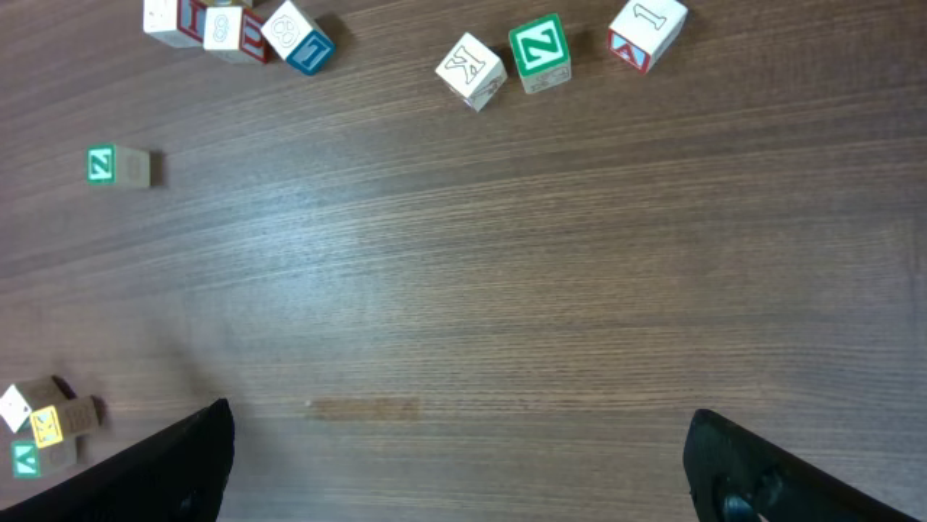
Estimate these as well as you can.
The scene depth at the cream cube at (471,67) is 11.0 inches.
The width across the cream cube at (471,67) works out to 1.4 inches.
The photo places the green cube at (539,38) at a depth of 10.6 inches.
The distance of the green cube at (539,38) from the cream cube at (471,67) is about 1.7 inches.
